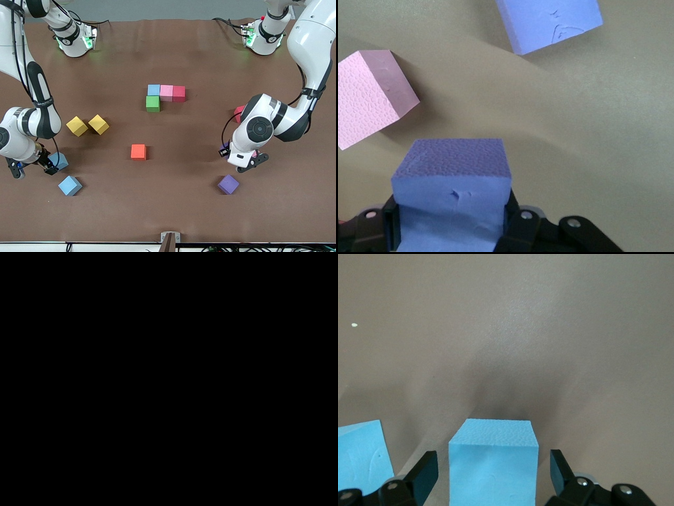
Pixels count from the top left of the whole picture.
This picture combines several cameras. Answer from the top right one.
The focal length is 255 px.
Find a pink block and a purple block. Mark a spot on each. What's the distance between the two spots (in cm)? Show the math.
Pink block: at (357, 98), depth ≈ 19.8 cm
Purple block: at (451, 197), depth ≈ 12.4 cm
Gap across the image ≈ 9.4 cm
Depth gap = 19.8 − 12.4 = 7.4 cm
Distance = √(gap across the image² + depth gap²) = √(9.4² + 7.4²) = 12.0 cm
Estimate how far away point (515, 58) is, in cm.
24.5
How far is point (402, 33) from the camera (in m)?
0.247
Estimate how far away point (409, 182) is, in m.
0.123
